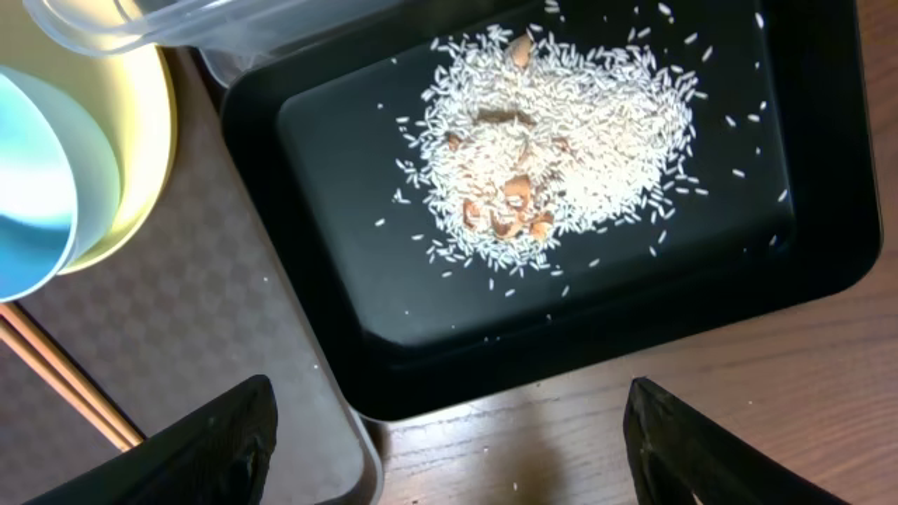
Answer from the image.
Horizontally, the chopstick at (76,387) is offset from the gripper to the left.
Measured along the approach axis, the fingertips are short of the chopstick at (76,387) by 5.9 in.
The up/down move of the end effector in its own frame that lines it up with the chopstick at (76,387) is 5.0 in down.
